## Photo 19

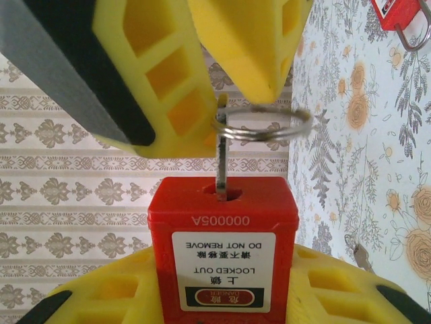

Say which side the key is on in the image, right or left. right
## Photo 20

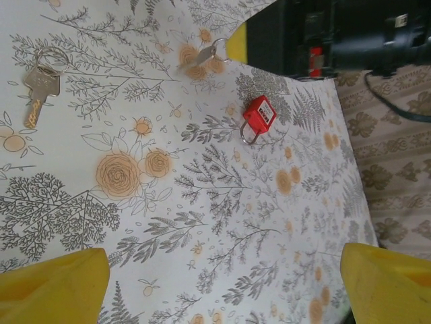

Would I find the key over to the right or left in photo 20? left
